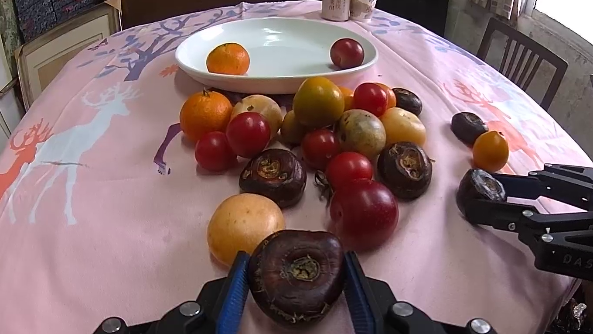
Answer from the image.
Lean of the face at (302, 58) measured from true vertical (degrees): 86
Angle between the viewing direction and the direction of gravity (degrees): 47
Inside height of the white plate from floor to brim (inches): 1.2
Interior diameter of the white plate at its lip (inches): 9.8
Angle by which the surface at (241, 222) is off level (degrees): 8
